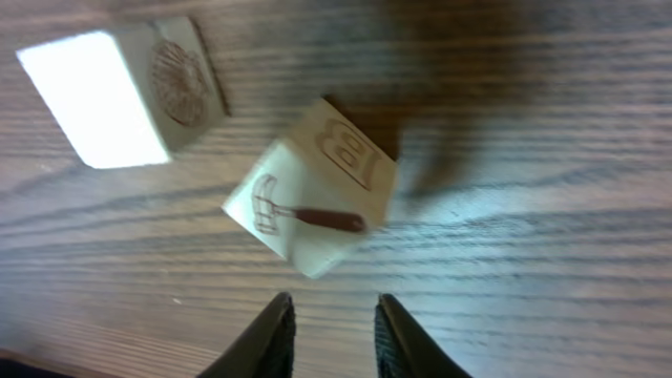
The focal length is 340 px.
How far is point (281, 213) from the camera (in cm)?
8.1
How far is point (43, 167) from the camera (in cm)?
14.6
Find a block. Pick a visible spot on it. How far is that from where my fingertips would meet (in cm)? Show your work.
Where the fingertips would meet: at (332, 312), depth ≈ 9.5 cm
Block: at (122, 79), depth ≈ 7.4 cm
Ahead = object depth - fingertip depth = 7.4 - 9.5 = -2.1 cm
Right of the fingertips ≈ -4.6 cm
Down from the fingertips ≈ -5.9 cm
Distance = √(ahead² + right² + down²) = √((-2.1)² + (-4.6)² + (-5.9)²) = 7.8 cm
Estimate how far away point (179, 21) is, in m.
0.088
